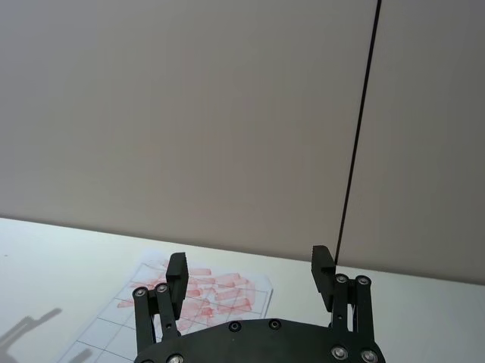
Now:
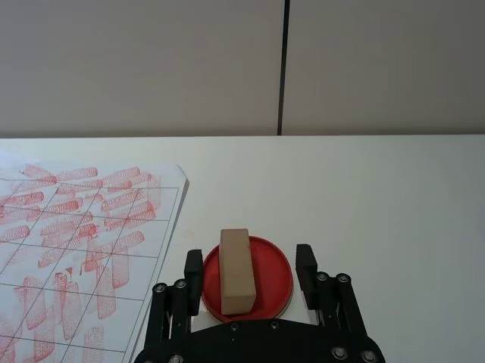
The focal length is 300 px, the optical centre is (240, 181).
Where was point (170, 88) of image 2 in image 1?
[268, 224]
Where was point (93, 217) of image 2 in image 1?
[210, 303]
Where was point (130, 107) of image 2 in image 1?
[238, 232]
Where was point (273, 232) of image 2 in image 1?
hidden
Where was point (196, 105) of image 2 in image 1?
[282, 237]
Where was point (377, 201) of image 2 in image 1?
[411, 326]
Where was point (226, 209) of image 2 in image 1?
[300, 313]
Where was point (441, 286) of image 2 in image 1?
out of view
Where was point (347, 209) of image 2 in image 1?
[387, 327]
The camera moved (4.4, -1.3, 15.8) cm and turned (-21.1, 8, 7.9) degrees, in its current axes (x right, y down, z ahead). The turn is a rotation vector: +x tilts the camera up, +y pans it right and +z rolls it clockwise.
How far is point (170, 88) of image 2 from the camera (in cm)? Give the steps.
Same point in image 1: (268, 224)
Lens distortion: small
Corrected for the turn = (268, 224) rotated by (21.1, -8, -7.9) degrees = (224, 111)
Shift in x = 224 - 170 = 54 px
Pixels from centre = 224 - 240 = -16 px
Depth = (focal length * move right - pixels from centre * move ahead) / shift = (300 * 4.4 - (-16) * 15.8) / 54 = (1320 - (-252.8)) / 54 = 1572.8 / 54 = 29.1 cm
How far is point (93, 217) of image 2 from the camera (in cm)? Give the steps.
Same point in image 1: (210, 303)
Lens distortion: small
Corrected for the turn = (210, 303) rotated by (21.1, -8, -7.9) degrees = (179, 193)
Shift in x = 179 - 93 = 86 px
Pixels from centre = 179 - 240 = -61 px
Depth = (focal length * move right - pixels from centre * move ahead) / shift = (300 * 4.4 - (-61) * 15.8) / 86 = (1320 - (-963.8)) / 86 = 2283.8 / 86 = 26.6 cm
